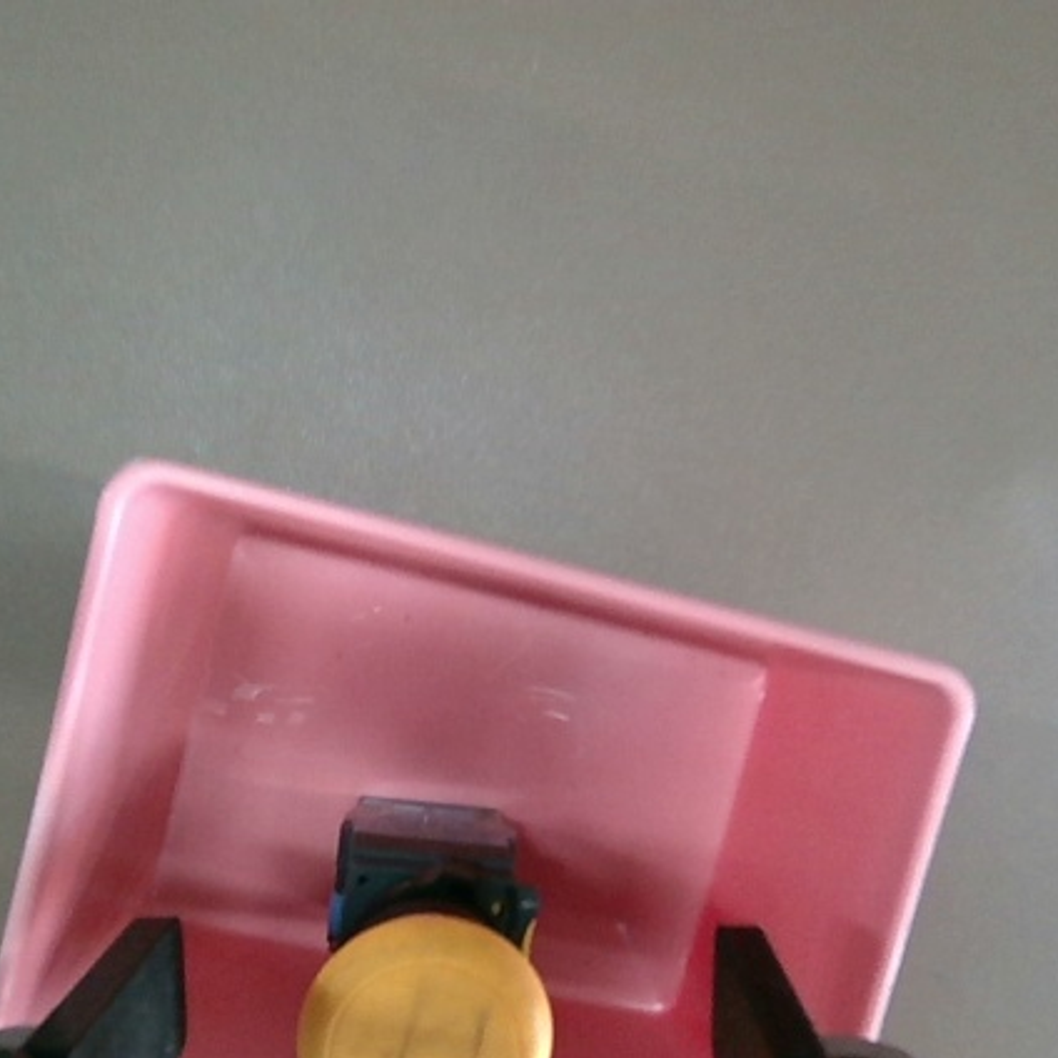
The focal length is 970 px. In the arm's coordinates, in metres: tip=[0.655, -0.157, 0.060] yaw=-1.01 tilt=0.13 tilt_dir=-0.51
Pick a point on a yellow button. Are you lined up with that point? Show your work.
Yellow button: at (425, 1036)
Where the gripper would land: (456, 954)
Gap right in the picture ≈ -0.006 m
Gap up in the picture ≈ -0.004 m
Picture right, in the arm's axes = (cos(yaw), sin(yaw)) = (cos(-1.01), sin(-1.01)) = (0.532, -0.847)
Picture up, in the arm's axes = (-sin(yaw), cos(yaw)) = (0.847, 0.532)
Move = gap right × picture right + gap up × picture up = -0.006 × (0.532, -0.847) + (-0.004) × (0.847, 0.532) = (-0.007, 0.003) m
Goal = tip + move = (0.655, -0.157) + (-0.007, 0.003) = (0.648, -0.154) m
Distance to move = √((-0.007)² + 0.003²) = 0.008 m
Lined up (within 0.02 m)? 0.008 < 0.02, so yes
